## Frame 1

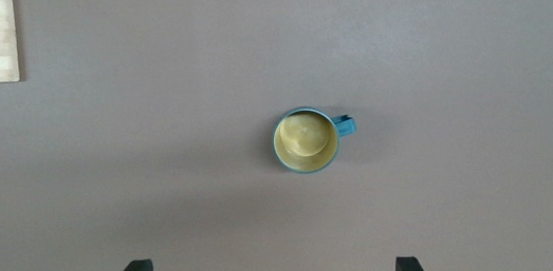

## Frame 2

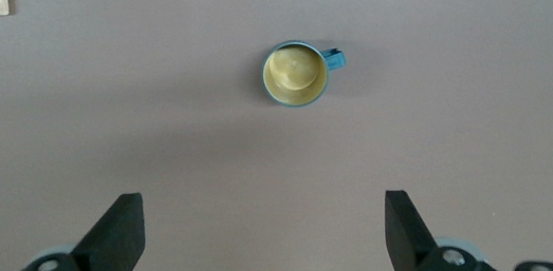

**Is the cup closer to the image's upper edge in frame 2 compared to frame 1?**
Yes

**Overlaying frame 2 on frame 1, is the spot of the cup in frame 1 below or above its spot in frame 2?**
Below

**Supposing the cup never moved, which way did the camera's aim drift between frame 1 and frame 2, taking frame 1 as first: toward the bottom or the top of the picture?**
The bottom

